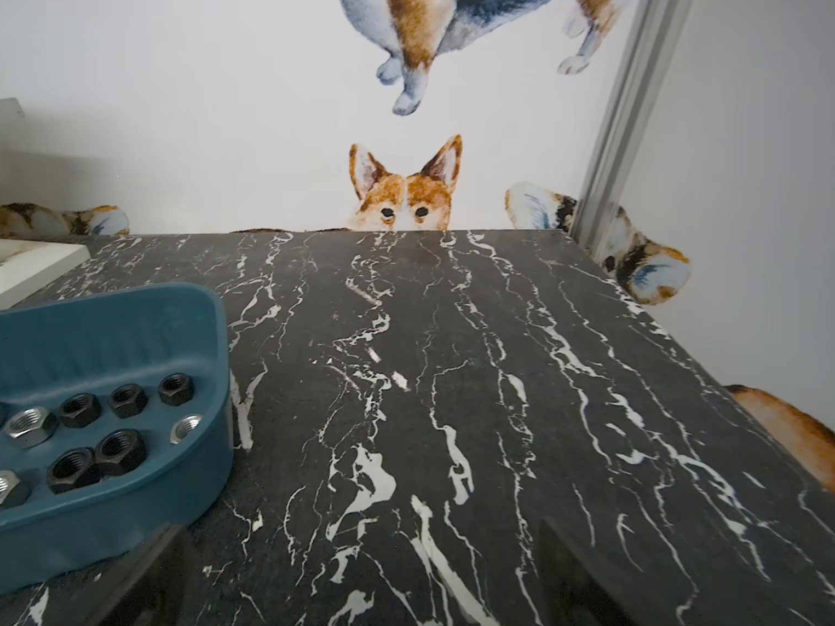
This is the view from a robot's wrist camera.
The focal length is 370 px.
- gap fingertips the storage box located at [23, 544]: 16.8 centimeters.
